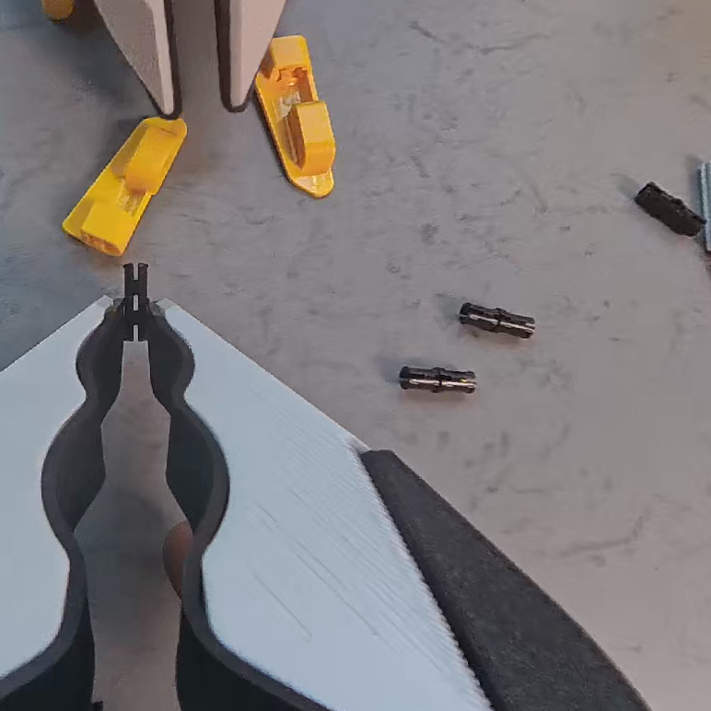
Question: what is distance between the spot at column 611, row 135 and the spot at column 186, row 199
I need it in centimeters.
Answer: 11.1

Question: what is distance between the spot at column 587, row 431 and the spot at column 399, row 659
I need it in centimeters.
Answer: 12.5

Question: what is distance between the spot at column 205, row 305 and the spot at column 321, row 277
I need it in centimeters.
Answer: 2.8

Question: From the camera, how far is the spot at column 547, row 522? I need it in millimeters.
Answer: 179

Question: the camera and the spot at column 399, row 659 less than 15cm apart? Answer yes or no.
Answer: yes

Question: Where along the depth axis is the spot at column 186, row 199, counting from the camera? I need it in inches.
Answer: 6.7

